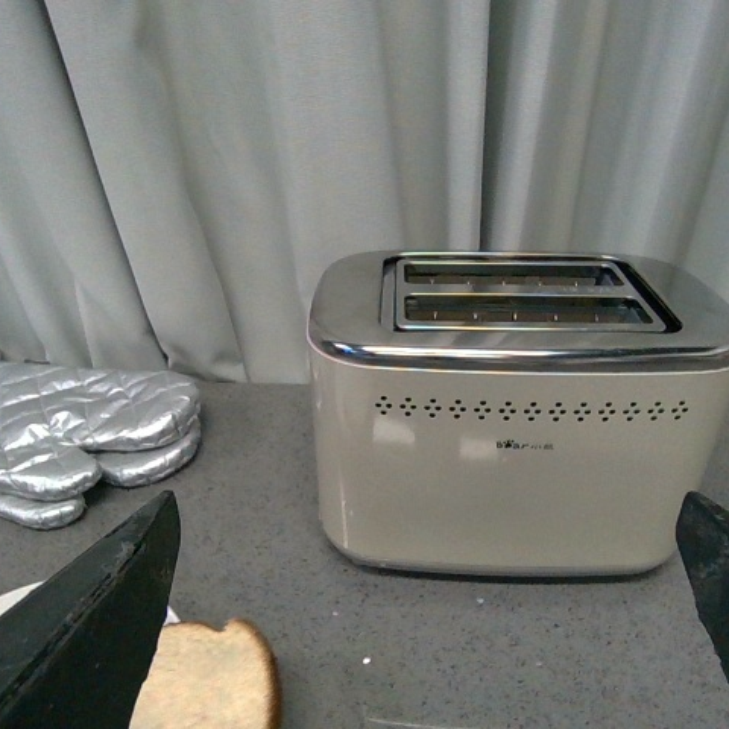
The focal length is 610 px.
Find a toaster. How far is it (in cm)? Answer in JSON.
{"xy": [520, 409], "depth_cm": 32.5}
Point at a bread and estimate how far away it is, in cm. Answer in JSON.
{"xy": [211, 679], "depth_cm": 32.2}
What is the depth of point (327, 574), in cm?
41.3
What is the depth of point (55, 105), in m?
0.475
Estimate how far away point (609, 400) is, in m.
0.322
